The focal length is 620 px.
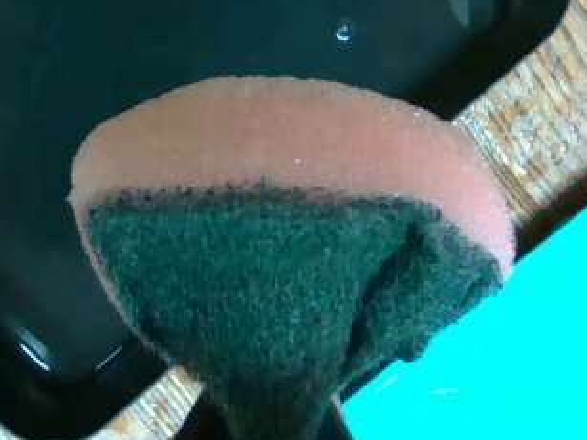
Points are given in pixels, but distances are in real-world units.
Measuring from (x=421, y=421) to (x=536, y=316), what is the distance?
7.4 cm

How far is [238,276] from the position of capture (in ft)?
0.22

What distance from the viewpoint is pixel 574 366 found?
316mm

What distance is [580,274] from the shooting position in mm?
304

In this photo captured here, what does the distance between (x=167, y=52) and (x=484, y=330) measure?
0.19 m

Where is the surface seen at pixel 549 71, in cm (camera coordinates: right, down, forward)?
(11.6, -6.8, 28.4)

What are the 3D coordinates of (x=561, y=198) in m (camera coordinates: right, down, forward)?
(0.126, -0.011, 0.298)

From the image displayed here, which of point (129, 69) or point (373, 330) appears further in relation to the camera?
point (129, 69)

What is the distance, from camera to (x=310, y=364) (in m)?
0.07

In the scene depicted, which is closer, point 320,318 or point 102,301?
point 320,318

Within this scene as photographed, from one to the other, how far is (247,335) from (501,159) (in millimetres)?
243

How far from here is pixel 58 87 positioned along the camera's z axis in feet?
0.78

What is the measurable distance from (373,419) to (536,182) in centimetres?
13.4

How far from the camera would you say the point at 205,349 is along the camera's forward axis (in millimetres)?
70

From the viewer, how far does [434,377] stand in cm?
30.0

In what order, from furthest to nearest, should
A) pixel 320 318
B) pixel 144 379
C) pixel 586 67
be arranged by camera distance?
pixel 586 67 > pixel 144 379 > pixel 320 318

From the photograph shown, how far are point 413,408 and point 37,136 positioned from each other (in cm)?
20.8

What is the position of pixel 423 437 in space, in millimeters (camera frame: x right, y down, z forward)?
(61, 103, 305)

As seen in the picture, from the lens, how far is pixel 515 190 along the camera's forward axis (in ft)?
0.96

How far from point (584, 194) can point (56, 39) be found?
9.70 inches

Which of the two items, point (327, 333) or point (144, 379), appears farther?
point (144, 379)

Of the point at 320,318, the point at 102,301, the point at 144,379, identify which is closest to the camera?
the point at 320,318

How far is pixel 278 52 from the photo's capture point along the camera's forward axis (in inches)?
9.94
